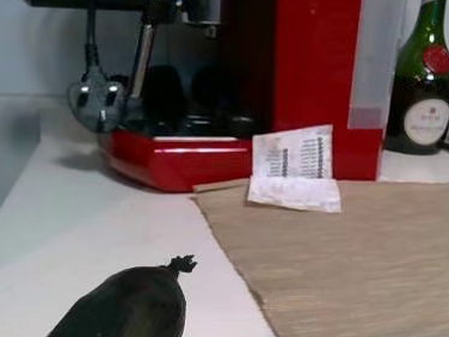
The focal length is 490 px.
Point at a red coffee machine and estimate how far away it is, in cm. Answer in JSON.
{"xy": [305, 28], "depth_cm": 37.4}
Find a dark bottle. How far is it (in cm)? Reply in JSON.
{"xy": [426, 77], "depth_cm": 54.9}
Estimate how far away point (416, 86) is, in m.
0.553
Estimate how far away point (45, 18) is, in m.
0.498
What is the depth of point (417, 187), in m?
0.445
